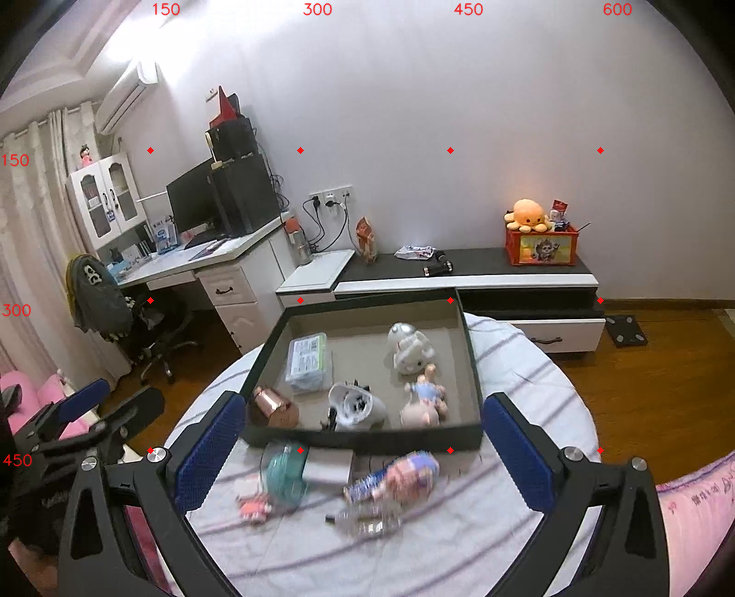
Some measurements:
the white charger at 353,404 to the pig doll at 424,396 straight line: 7.8 cm
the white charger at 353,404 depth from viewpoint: 30.3 cm
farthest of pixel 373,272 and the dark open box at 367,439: Pixel 373,272
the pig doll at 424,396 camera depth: 28.4 cm
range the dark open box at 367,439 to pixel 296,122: 146.8 cm
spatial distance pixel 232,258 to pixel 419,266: 82.9 cm
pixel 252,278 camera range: 118.6 cm
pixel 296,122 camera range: 117.1 cm
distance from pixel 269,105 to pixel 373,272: 106.2 cm
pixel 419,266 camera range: 127.8 cm
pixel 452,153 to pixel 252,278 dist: 107.2 cm
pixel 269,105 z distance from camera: 113.1 cm
